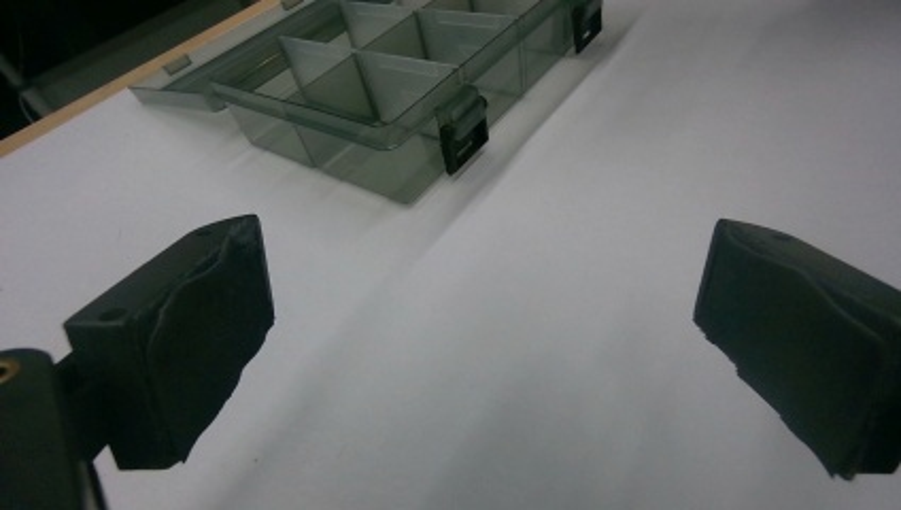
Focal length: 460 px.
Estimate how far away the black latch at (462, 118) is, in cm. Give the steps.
Physical span ~ 3.0 cm
Opposite edges: (460, 93), (466, 160)
Span in the image = sqrt((466 - 460)**2 + (160 - 93)**2) = 67 px
Distance = focal length * physical span / span in the image = 460 * 3.0 / 67 = 20.6 cm
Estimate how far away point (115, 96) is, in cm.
35.0
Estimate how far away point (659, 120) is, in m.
0.212
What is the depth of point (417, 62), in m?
0.203
